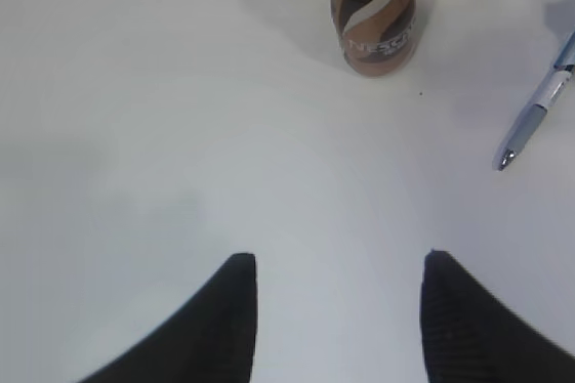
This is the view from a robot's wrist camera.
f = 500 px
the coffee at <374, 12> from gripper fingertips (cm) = 22.6
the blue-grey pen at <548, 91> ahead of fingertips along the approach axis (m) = 0.266
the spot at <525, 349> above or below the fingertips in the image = below
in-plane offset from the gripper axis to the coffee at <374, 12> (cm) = right by 2.4; up by 4.3
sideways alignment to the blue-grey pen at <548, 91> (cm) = right by 15.8
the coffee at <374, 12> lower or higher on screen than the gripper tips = higher
